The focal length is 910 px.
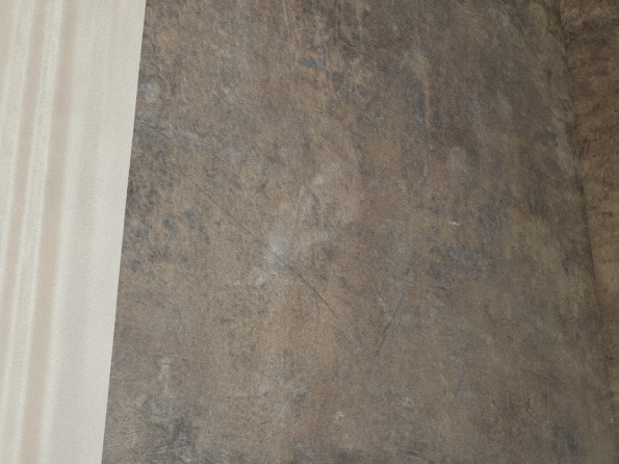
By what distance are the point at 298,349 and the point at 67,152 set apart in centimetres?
159

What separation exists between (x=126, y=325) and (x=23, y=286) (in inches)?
23.5

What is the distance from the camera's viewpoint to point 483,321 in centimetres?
594

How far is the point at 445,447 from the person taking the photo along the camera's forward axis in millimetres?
5285

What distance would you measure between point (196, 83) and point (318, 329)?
152 centimetres

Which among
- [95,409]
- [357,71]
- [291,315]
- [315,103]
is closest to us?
[95,409]

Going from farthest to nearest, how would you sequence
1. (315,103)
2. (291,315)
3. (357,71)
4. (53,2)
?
(357,71)
(315,103)
(291,315)
(53,2)

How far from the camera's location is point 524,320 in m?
6.22

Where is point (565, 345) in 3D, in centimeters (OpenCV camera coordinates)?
(179, 80, 641)

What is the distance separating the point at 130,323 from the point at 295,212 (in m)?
1.35

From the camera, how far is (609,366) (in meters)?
6.63

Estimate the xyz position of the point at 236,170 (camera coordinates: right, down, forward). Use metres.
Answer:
(-0.40, -0.34, 5.09)

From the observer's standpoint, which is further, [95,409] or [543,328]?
[543,328]

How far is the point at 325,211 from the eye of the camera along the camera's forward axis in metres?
5.40

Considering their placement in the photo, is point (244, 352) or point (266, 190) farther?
point (266, 190)

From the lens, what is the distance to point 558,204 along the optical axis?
7.03 m

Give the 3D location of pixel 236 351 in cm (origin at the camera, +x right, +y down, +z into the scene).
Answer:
(-37, 61, 461)

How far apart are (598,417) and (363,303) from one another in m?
2.17

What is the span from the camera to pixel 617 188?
23.7 ft

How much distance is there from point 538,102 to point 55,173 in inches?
175

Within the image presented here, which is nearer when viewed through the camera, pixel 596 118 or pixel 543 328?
pixel 543 328

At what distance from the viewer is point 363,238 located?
18.1 feet

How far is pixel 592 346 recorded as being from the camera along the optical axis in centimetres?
661
